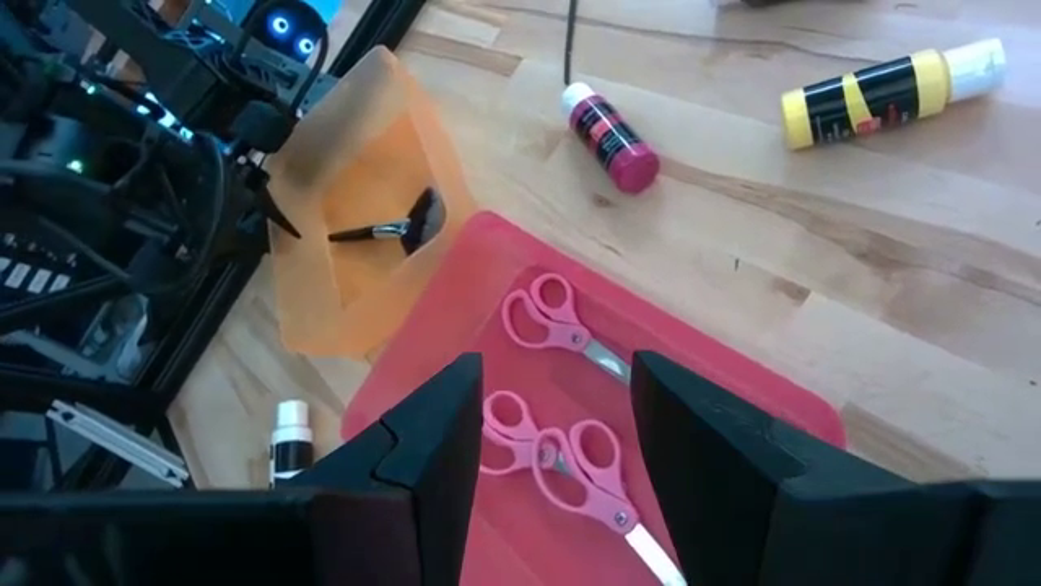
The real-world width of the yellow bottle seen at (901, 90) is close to 0.033 m.
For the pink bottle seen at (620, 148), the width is 0.029 m.
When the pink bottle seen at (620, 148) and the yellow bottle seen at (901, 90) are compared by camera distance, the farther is the pink bottle.
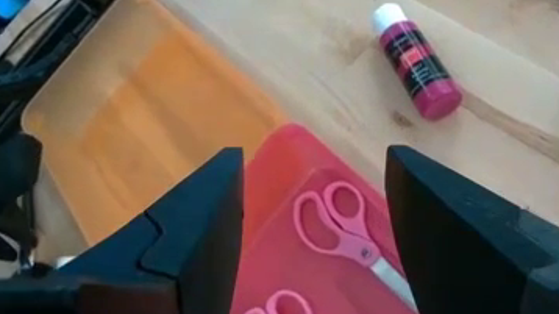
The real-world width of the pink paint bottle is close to 0.031 m.
